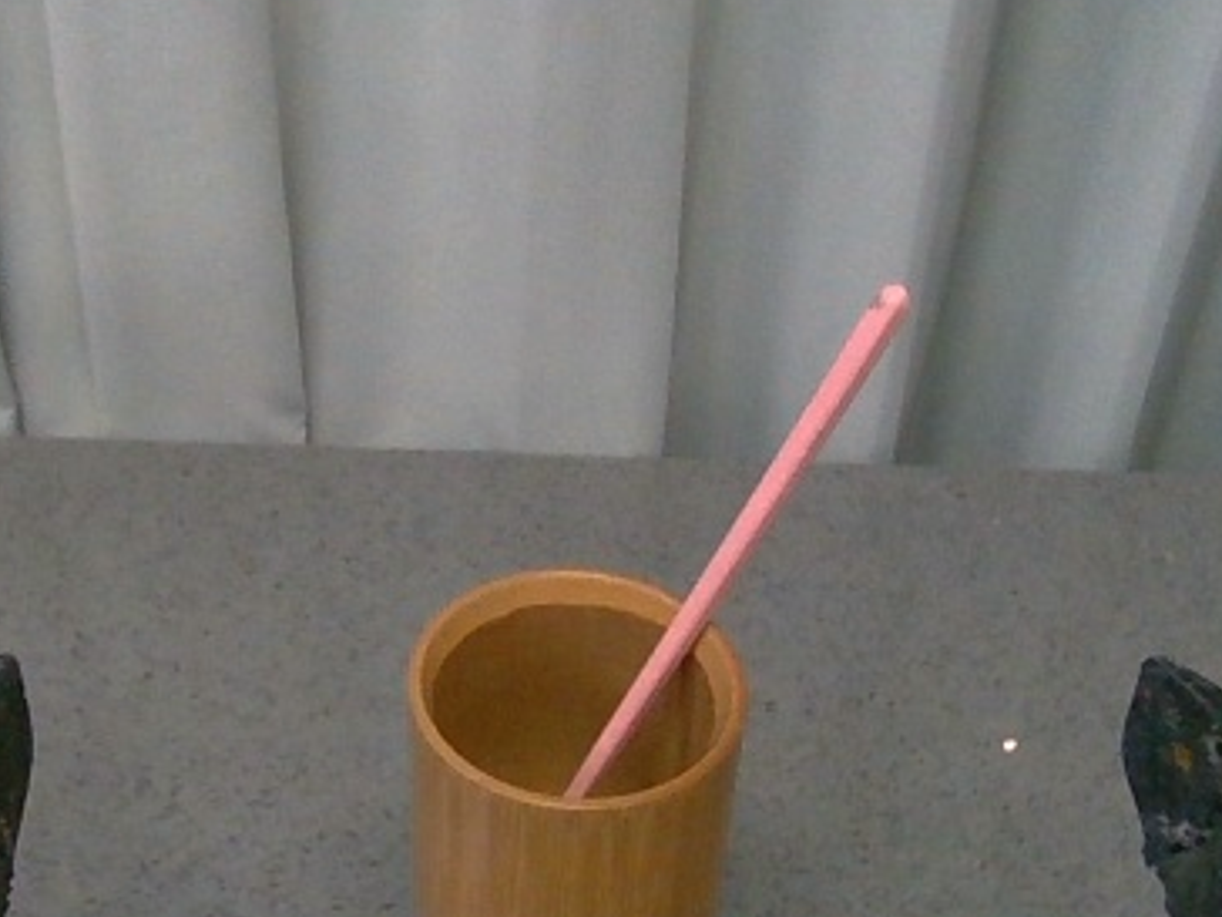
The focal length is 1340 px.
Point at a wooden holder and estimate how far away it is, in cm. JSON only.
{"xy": [562, 911], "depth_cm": 29.9}
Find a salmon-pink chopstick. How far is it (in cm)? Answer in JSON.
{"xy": [877, 327], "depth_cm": 30.0}
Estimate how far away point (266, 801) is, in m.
0.45
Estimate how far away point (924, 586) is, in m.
0.54
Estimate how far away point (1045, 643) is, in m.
0.51
